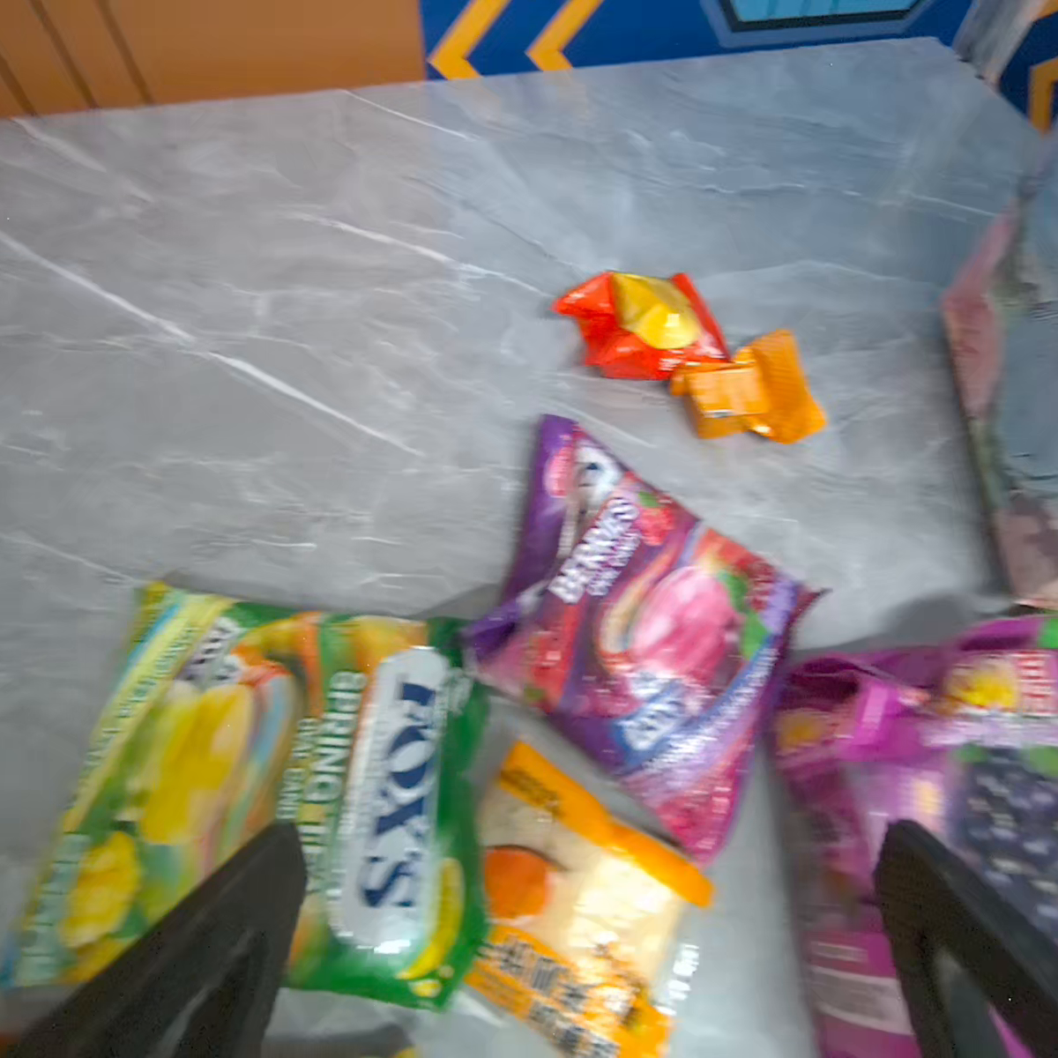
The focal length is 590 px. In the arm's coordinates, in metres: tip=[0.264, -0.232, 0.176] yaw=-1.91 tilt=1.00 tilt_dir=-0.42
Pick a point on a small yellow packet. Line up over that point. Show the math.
Small yellow packet: at (592, 890)
Where the gripper would land: (536, 877)
Gap right in the image ≈ 0.022 m
Gap up in the image ≈ -0.005 m
Image right, in the arm's axes = (cos(yaw), sin(yaw)) = (cos(-1.91), sin(-1.91)) = (-0.333, -0.943)
Image up, in the arm's axes = (-sin(yaw), cos(yaw)) = (0.943, -0.333)
Move = gap right × image right + gap up × image up = 0.022 × (-0.333, -0.943) + (-0.005) × (0.943, -0.333) = (-0.012, -0.019) m
Goal = tip + move = (0.264, -0.232) + (-0.012, -0.019) = (0.252, -0.251) m
Distance to move = √((-0.012)² + (-0.019)²) = 0.022 m
Already lined up (within 0.02 m)? 0.022 ≥ 0.02, so no
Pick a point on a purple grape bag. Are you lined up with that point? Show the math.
Purple grape bag: at (975, 736)
Where the gripper would land: (536, 877)
Gap right in the image ≈ 0.159 m
Gap up in the image ≈ 0.041 m
Image right, in the arm's axes = (cos(yaw), sin(yaw)) = (cos(-1.91), sin(-1.91)) = (-0.333, -0.943)
Image up, in the arm's axes = (-sin(yaw), cos(yaw)) = (0.943, -0.333)
Move = gap right × image right + gap up × image up = 0.159 × (-0.333, -0.943) + 0.041 × (0.943, -0.333) = (-0.014, -0.164) m
Goal = tip + move = (0.264, -0.232) + (-0.014, -0.164) = (0.250, -0.396) m
Distance to move = √((-0.014)² + (-0.164)²) = 0.165 m
Lined up (within 0.02 m)? 0.165 ≥ 0.02, so no
